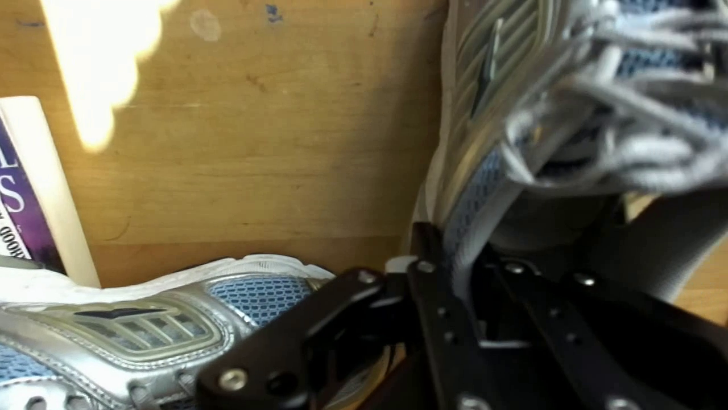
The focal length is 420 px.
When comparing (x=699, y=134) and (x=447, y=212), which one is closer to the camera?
(x=699, y=134)

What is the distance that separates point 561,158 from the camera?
0.11 m

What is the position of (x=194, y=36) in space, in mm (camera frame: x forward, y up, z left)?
(221, 90, 91)

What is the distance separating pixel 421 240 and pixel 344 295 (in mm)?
49

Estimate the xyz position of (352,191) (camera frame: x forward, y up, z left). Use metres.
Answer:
(0.243, 0.009, 0.009)

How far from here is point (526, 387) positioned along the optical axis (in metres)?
0.08

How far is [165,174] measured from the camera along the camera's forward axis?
0.800 ft

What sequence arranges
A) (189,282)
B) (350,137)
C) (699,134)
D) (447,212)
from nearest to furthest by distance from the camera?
(699,134), (447,212), (189,282), (350,137)

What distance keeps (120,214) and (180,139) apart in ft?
0.21

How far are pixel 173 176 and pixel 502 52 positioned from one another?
0.20 meters

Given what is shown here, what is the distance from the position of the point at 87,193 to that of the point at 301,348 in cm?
22.2

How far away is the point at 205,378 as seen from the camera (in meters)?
0.08

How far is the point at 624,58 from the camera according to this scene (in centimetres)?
10.5

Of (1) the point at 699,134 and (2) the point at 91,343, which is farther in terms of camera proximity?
(2) the point at 91,343

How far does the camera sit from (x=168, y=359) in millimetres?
169

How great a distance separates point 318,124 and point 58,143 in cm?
15.1

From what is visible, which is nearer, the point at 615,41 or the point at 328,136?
the point at 615,41

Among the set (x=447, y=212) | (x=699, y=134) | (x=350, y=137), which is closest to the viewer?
(x=699, y=134)

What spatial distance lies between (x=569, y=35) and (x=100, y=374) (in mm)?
189

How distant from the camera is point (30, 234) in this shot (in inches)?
8.88

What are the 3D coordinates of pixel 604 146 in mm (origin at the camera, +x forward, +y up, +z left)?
(108, 16, -61)

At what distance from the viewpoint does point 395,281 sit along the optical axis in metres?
0.13

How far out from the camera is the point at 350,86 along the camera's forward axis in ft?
0.74
